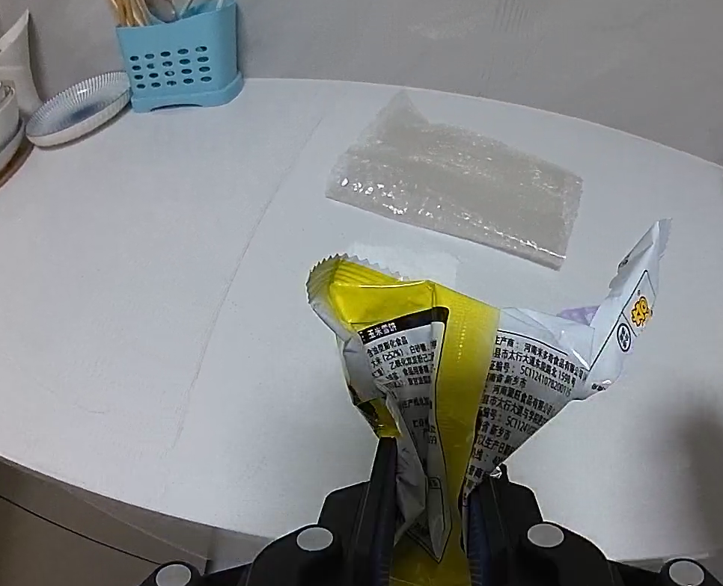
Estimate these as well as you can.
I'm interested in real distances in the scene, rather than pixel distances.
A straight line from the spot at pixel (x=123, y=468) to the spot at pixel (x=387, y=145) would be 39.9 centimeters long.
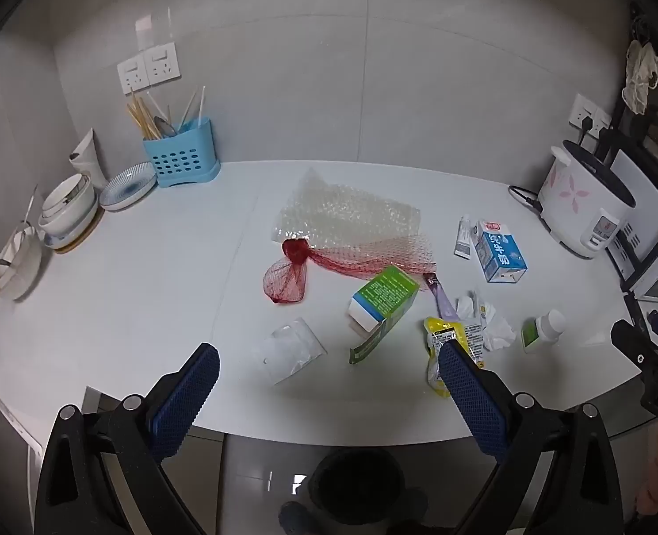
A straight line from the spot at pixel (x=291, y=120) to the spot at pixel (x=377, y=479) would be 117.2 centimeters long.
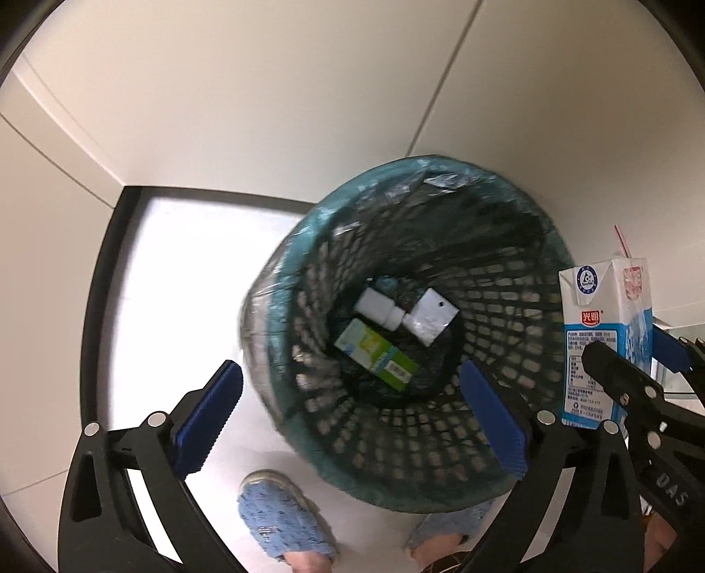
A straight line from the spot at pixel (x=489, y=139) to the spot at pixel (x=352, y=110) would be 10.6 centimeters long.
